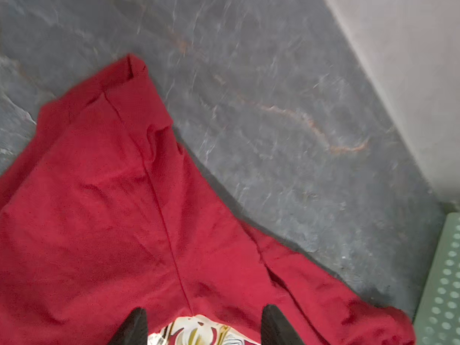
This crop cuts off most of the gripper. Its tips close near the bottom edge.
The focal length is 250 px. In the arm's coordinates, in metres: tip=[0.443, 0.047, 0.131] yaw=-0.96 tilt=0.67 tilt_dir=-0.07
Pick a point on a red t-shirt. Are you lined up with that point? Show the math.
Red t-shirt: at (102, 230)
Where the gripper would land if lowered straight down: (139, 259)
Offset right in the image: about -0.026 m
Offset up in the image: about 0.021 m
Image right, in the arm's axes = (cos(yaw), sin(yaw)) = (cos(-0.96), sin(-0.96)) = (0.574, -0.819)
Image up, in the arm's axes = (-sin(yaw), cos(yaw)) = (0.819, 0.574)
Move = offset right * image right + offset up * image up = -0.026 * (0.574, -0.819) + 0.021 * (0.819, 0.574) = (0.002, 0.033) m
Target = tip + move = (0.443, 0.047) + (0.002, 0.033) = (0.445, 0.080) m
Distance to move = sqrt(0.002^2 + 0.033^2) = 0.033 m
Lined up (within 0.02 m)? 0.033 >= 0.02, so no
